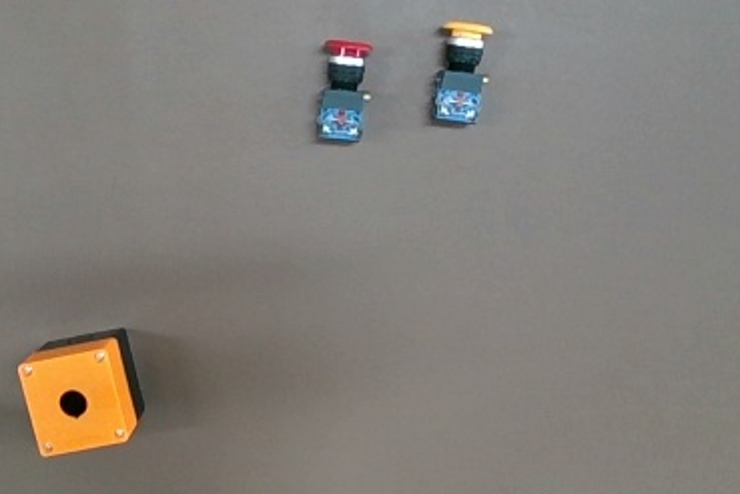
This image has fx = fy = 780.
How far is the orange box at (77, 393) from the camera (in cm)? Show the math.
Real size ≈ 8.5 cm
Opposite edges: (26, 404), (136, 382)
Size in the image = sqrt((136 - 26)^2 + (404 - 382)^2) = 112 px
Depth = focal length * real size / size in the image = 780 * 8.5 / 112 = 59.2 cm
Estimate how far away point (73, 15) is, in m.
0.620
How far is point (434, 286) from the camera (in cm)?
65.7
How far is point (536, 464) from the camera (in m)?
0.682
